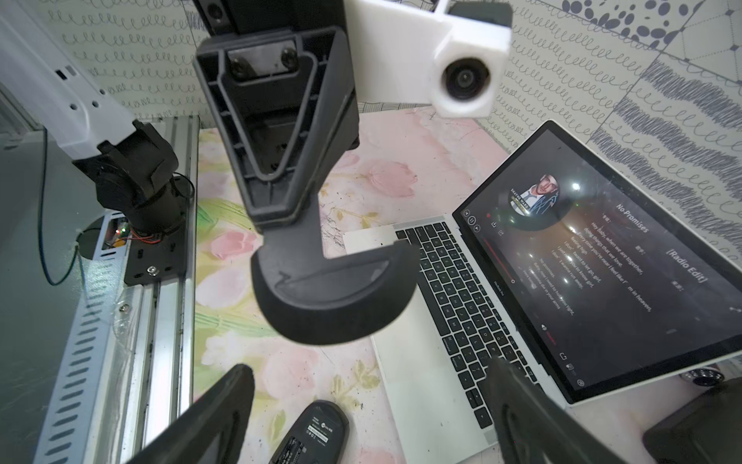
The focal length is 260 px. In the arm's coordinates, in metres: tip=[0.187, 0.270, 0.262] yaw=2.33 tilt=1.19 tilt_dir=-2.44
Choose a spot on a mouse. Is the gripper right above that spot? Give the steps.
Mouse: pixel (309, 433)
Going straight down, the gripper lands at: (369, 374)
Error right in the picture ≈ -0.024 m
Error up in the picture ≈ 0.002 m
Picture right, in the arm's axes = (cos(yaw), sin(yaw)) = (cos(2.33), sin(2.33)) = (-0.688, 0.725)
Picture up, in the arm's axes = (-sin(yaw), cos(yaw)) = (-0.725, -0.688)
Move = error right × picture right + error up × picture up = -0.024 × (-0.688, 0.725) + 0.002 × (-0.725, -0.688) = (0.015, -0.019) m
New position = tip + move = (0.187, 0.270) + (0.015, -0.019) = (0.202, 0.251) m
Distance to move = √(0.015² + (-0.019)²) = 0.024 m
Lined up (within 0.02 m)? 0.024 ≥ 0.02, so no
